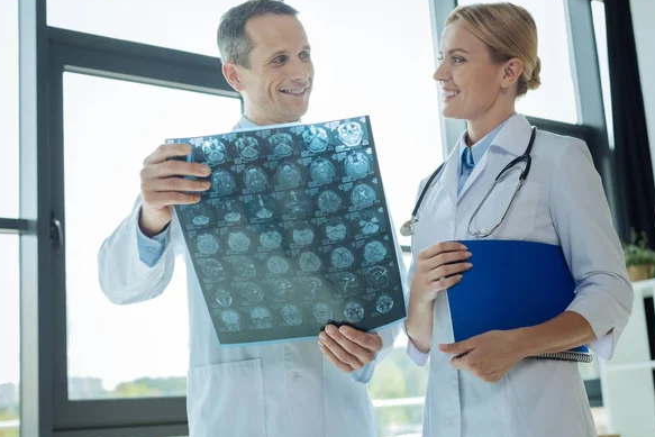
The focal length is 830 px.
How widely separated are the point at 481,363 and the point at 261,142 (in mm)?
491

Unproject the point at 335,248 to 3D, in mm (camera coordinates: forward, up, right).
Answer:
(1343, -49, 13)

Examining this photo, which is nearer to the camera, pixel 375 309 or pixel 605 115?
pixel 375 309

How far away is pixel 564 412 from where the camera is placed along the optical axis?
1318 mm

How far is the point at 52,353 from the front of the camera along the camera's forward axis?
8.25ft

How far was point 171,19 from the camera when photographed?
10.2 feet

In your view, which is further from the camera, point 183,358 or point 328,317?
point 183,358

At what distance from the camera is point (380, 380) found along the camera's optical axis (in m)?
3.40

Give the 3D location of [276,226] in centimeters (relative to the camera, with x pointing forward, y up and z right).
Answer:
(136, -1, -8)

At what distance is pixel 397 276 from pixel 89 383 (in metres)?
1.60

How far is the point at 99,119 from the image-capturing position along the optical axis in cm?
283

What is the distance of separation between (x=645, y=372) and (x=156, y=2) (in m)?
2.62

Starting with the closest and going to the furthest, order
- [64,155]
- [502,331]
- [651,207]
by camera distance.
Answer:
[502,331], [64,155], [651,207]

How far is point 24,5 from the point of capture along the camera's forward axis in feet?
8.94

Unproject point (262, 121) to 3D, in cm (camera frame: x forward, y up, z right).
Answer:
(178, 21, -14)

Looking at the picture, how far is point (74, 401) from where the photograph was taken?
2.54 m

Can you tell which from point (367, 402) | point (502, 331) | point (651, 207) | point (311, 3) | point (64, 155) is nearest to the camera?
point (502, 331)

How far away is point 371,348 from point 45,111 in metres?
1.64

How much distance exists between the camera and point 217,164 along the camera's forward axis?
135 centimetres

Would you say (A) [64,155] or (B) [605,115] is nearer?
(A) [64,155]

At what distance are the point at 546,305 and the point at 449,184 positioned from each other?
0.31 metres

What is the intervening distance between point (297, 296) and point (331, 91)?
2204 mm

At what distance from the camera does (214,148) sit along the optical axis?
4.43 feet
